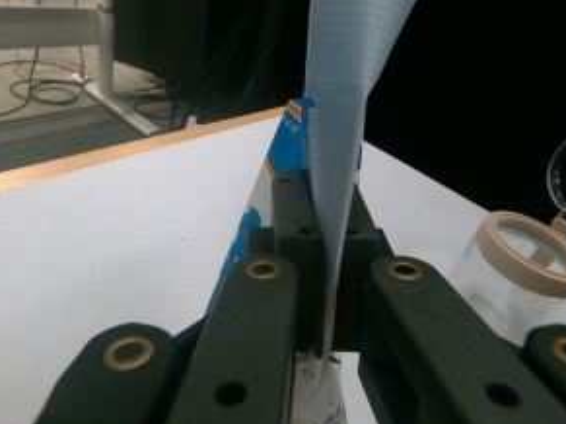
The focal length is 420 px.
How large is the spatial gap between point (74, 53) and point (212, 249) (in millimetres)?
2151

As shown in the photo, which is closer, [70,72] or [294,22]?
[294,22]

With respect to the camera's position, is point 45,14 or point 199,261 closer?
point 199,261

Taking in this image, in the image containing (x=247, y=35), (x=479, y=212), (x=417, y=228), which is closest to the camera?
(x=417, y=228)

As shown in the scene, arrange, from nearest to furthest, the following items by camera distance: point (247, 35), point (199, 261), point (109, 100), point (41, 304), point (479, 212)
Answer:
point (41, 304)
point (199, 261)
point (479, 212)
point (247, 35)
point (109, 100)

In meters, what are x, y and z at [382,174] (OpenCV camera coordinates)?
(0.130, -0.050, 0.554)

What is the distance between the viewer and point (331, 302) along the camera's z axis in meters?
0.088

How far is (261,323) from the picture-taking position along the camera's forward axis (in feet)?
0.208

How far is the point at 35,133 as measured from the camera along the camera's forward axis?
1.594 meters

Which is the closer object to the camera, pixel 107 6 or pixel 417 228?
pixel 417 228

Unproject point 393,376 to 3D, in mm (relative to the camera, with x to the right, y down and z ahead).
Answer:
(20, 29, 75)

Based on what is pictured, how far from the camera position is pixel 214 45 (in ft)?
5.982

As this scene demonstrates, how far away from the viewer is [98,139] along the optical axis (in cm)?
167.9

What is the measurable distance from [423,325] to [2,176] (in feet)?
1.412

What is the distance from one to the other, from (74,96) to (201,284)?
1919 millimetres

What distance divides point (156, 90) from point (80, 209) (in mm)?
2003

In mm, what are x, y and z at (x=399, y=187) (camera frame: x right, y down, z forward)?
(148, -31, 536)

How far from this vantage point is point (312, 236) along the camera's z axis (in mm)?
86

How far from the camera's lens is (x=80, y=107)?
72.66 inches

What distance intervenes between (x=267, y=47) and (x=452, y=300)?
1.674 meters

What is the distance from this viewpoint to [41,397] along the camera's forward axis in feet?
0.747

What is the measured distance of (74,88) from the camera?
6.485ft

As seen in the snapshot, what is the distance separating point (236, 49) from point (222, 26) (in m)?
0.110
